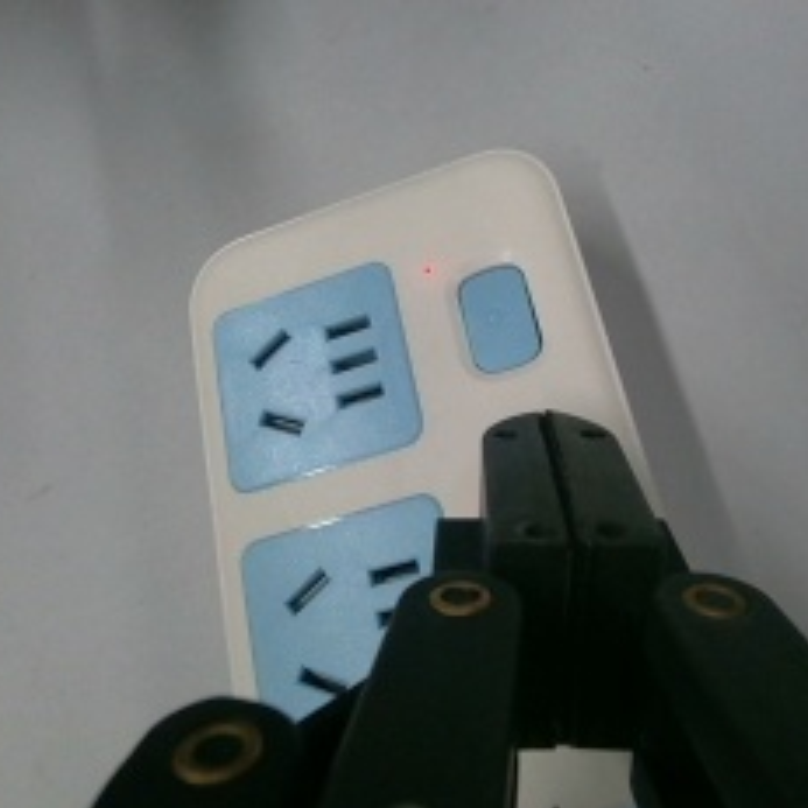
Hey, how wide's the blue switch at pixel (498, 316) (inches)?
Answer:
0.5 in
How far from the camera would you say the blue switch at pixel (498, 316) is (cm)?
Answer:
12.3 cm
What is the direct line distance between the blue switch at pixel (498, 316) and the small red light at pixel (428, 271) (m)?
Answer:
0.015 m
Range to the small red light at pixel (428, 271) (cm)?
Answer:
12.9 cm
